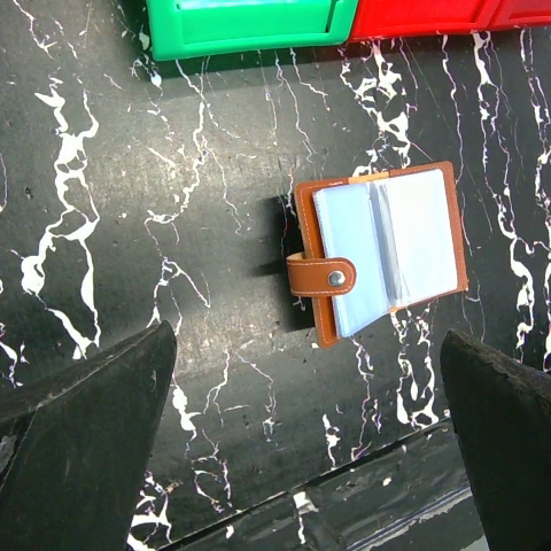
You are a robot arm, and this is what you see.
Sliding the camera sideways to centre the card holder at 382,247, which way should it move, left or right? right
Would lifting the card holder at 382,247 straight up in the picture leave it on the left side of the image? no
